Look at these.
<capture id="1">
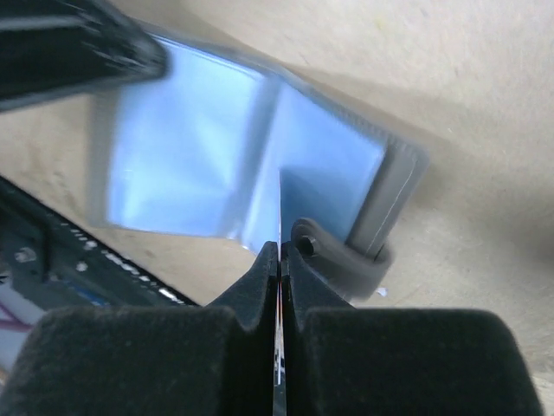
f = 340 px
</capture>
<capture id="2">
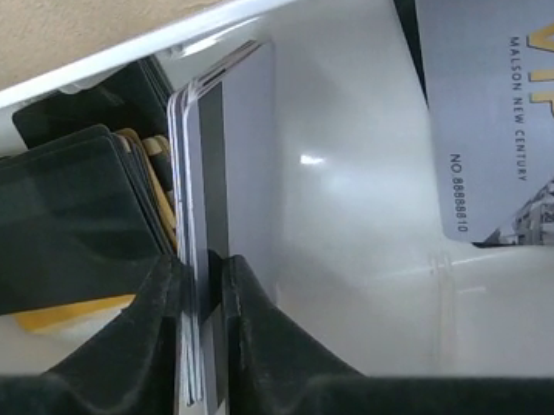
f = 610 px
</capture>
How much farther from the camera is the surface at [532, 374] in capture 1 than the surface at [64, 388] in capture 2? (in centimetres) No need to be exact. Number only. 14
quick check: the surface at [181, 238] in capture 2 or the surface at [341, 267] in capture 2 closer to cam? surface at [181, 238] in capture 2
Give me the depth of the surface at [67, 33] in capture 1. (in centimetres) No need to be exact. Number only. 12
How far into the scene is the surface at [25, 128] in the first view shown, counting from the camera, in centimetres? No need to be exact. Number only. 24
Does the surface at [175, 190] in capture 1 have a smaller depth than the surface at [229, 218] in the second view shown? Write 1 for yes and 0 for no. 0
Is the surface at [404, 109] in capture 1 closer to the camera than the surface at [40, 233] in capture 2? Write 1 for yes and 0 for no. 1
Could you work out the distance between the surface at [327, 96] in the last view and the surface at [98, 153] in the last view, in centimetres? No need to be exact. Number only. 7
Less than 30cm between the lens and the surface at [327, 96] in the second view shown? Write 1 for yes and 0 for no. 1
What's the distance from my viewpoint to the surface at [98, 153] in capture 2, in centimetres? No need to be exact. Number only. 18
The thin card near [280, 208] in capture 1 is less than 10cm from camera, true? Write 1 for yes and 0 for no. 0
